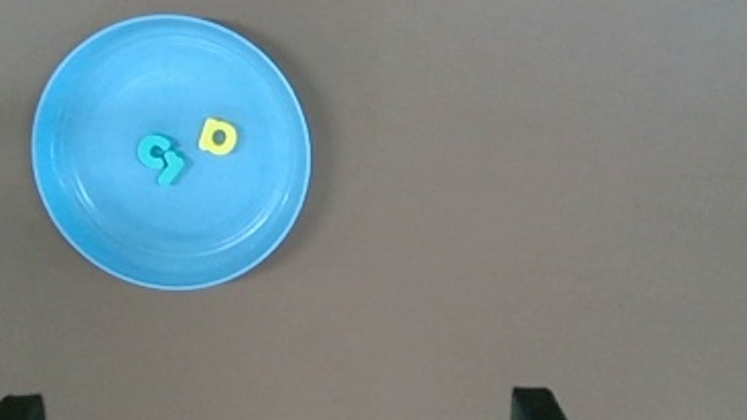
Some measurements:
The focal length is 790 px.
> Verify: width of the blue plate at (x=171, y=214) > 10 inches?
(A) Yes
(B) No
B
